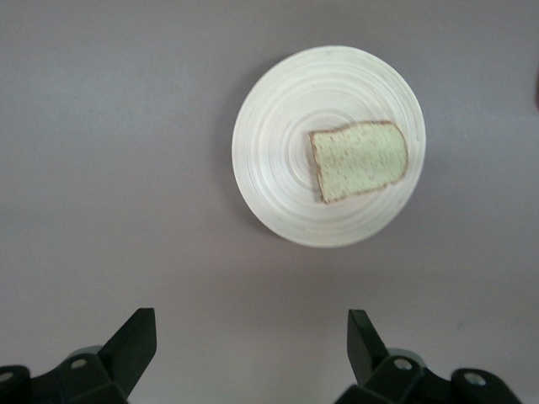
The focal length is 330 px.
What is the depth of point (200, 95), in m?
0.496
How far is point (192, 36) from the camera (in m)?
0.475
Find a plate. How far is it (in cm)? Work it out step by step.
Position in the image: (324, 87)
Edge pixels: (257, 217), (399, 75)
Span in the image = √((399 - 257)² + (217 - 75)²) = 201 px
Actual span ≈ 30.2 cm
Distance from the camera = focal length × actual span / span in the image = 330 × 30.2 / 201 = 49.6 cm
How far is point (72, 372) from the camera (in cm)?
9.9
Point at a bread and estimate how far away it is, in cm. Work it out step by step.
Position in the image: (360, 156)
Edge pixels: (317, 168), (407, 149)
Span in the image = √((407 - 317)² + (168 - 149)²) = 92 px
Actual span ≈ 14.2 cm
Distance from the camera = focal length × actual span / span in the image = 330 × 14.2 / 92 = 50.9 cm
